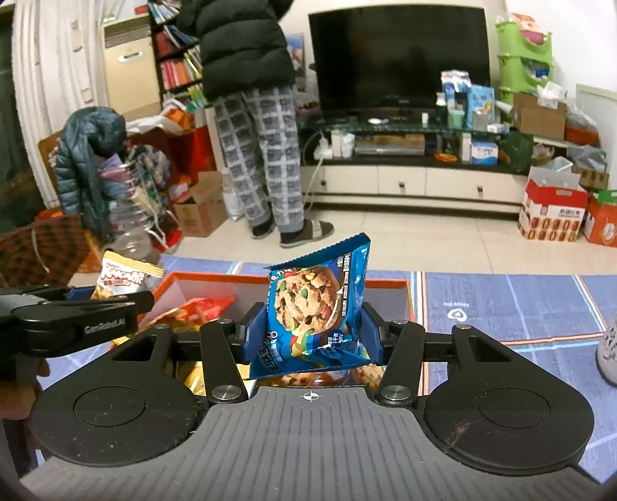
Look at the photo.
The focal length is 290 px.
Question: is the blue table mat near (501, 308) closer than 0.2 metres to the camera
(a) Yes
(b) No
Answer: b

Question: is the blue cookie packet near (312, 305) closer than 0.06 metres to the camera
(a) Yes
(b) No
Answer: b

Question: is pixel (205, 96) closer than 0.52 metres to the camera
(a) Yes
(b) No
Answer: b

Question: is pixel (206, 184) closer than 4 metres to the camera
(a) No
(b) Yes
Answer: b

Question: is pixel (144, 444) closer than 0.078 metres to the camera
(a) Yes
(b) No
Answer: a

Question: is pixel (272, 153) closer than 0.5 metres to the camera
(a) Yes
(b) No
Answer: b

